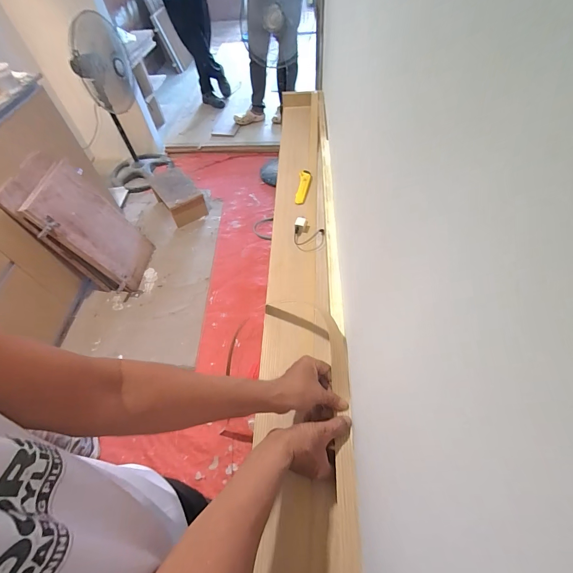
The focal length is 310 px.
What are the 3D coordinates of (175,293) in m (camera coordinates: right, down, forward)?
(-0.637, 0.041, 1.751)

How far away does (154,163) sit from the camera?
2.523 meters

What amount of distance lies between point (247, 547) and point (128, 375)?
220 mm

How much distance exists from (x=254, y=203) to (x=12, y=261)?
4.582 feet

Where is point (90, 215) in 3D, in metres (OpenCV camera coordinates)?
(-1.007, -0.366, 1.565)

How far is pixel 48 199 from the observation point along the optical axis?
1.378 metres

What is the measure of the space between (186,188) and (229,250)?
49.8 cm

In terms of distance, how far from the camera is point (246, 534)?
31.6cm

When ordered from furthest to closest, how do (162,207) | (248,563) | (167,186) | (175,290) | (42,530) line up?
1. (162,207)
2. (167,186)
3. (175,290)
4. (248,563)
5. (42,530)

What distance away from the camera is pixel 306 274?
736 mm

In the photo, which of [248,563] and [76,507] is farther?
[248,563]

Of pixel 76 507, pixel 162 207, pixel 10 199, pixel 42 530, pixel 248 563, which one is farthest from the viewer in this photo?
pixel 162 207

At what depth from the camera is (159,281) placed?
182.6cm

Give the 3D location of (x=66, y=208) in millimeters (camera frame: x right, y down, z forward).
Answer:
(-1044, -371, 1449)

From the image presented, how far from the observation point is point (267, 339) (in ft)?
2.192

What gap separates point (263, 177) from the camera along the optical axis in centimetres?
234.6

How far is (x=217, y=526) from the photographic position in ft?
1.041

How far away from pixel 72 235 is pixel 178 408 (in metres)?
1.440

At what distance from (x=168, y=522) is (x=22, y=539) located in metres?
0.303

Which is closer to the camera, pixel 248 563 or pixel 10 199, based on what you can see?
pixel 248 563

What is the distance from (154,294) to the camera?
1.747 m

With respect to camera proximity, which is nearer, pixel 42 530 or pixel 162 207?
pixel 42 530

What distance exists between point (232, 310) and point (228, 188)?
47.12 inches
